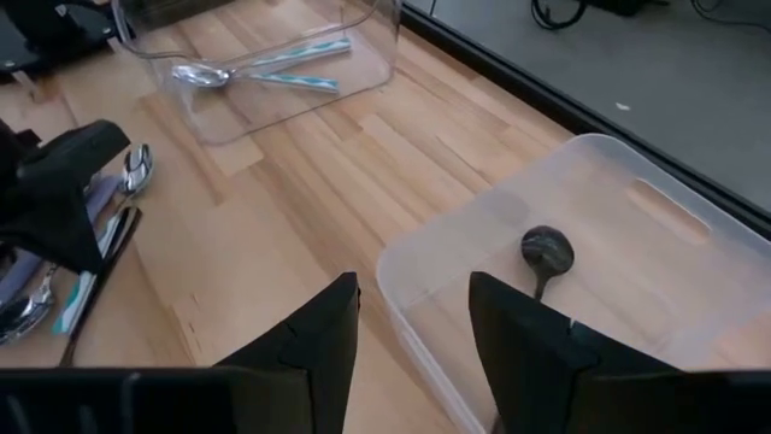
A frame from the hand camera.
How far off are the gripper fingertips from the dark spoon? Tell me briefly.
8.6 inches away.
